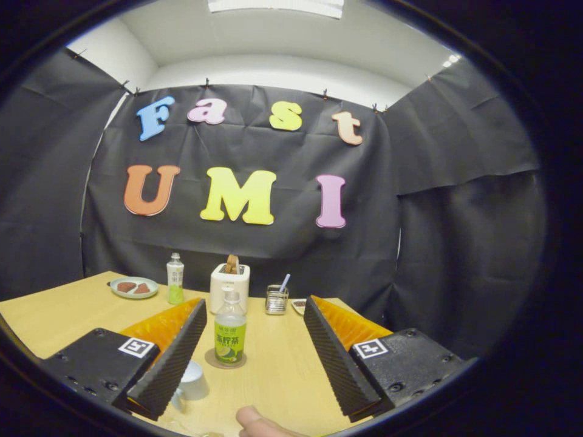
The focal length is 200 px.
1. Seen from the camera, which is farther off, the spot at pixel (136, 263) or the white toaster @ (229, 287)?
The spot at pixel (136, 263)
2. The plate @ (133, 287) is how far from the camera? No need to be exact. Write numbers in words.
Fifty-three centimetres
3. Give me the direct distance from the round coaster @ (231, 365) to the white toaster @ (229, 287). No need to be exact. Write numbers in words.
Thirty centimetres
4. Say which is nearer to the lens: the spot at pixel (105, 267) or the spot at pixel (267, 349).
The spot at pixel (267, 349)
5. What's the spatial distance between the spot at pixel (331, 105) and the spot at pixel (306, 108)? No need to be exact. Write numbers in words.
Twenty centimetres
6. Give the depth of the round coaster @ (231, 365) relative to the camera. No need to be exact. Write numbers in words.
Twenty-eight centimetres
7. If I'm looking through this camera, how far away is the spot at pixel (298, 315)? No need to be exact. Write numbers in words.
Sixty-four centimetres
